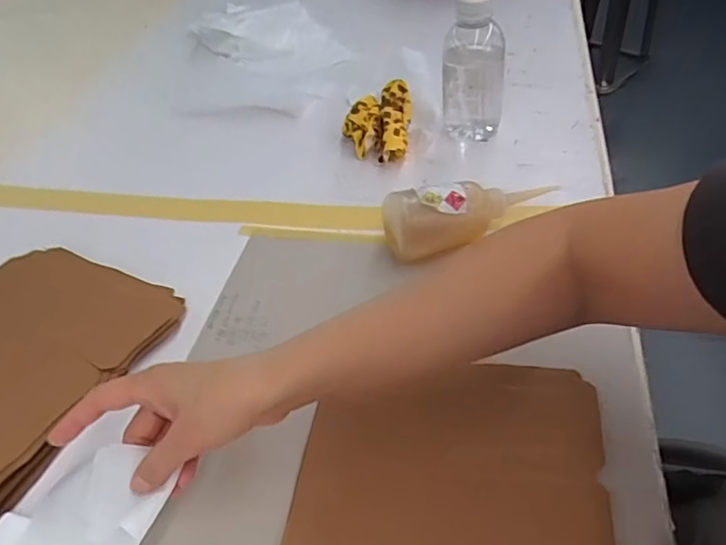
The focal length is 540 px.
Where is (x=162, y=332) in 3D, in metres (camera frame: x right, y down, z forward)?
(-0.179, 0.053, 0.479)

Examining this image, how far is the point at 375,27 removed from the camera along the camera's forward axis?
1.14 m

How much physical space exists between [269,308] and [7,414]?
0.734 ft

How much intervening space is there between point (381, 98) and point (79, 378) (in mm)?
475

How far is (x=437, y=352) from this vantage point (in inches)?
13.21

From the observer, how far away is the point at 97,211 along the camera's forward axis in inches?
25.66

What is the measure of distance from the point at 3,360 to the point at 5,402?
0.05 metres

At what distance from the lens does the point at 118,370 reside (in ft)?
1.48

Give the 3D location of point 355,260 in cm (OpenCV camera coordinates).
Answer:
(-0.7, -1.2, 53.1)

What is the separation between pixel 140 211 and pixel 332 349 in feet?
1.36

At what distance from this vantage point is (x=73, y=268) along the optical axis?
0.54m

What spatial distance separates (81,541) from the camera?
341mm

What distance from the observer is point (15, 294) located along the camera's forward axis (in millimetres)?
523

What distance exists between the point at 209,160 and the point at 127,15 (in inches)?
22.85

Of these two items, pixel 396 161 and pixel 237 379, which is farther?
pixel 396 161

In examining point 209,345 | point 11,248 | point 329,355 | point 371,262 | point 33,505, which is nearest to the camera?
point 329,355

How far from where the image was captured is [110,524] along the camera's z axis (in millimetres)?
342

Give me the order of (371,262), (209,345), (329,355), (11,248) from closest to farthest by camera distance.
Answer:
1. (329,355)
2. (209,345)
3. (371,262)
4. (11,248)

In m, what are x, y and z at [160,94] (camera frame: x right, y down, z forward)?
(-0.385, -0.338, 1.028)

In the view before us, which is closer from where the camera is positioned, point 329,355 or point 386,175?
point 329,355

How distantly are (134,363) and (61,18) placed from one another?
992 millimetres

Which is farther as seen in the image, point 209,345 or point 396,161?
point 396,161

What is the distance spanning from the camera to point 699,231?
0.27 metres
